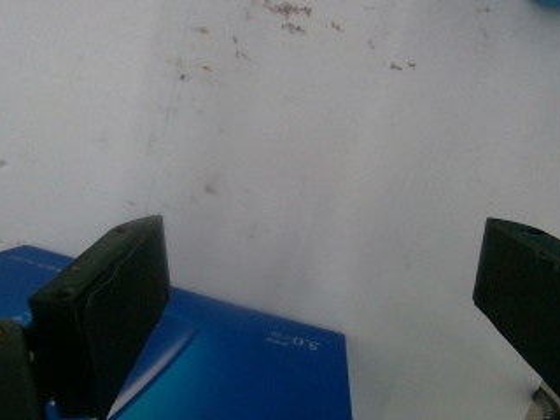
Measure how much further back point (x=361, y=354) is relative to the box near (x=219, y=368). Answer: about 6.7cm
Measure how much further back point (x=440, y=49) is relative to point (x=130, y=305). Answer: about 15.4cm
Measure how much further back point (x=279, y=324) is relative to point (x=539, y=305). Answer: about 18.4cm
